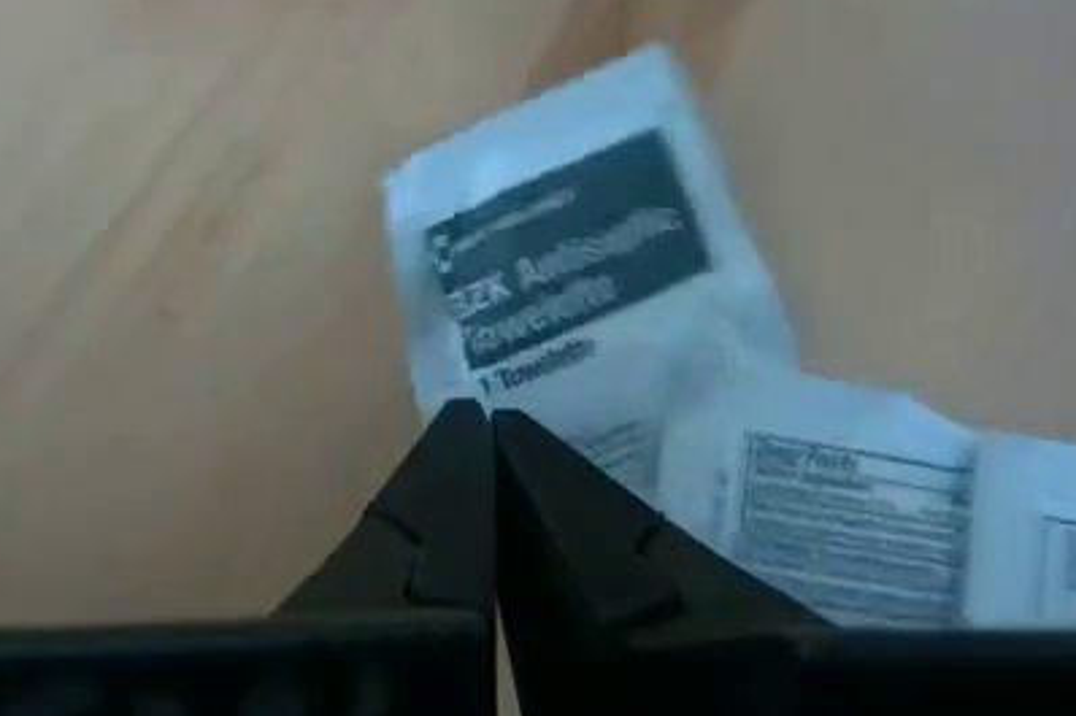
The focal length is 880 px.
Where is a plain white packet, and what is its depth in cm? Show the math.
Pixel: (582, 274)
Opposite edges: (499, 114), (656, 485)
Span in pixels = sqrt((656 - 499)^2 + (485 - 114)^2) = 403 px
Physical span ≈ 5.3 cm
Distance from the camera = focal length * physical span / span in pixels = 880 * 5.3 / 403 = 11.6 cm
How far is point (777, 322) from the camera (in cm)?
11.5
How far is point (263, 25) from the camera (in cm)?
12.5
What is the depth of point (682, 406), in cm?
11.3
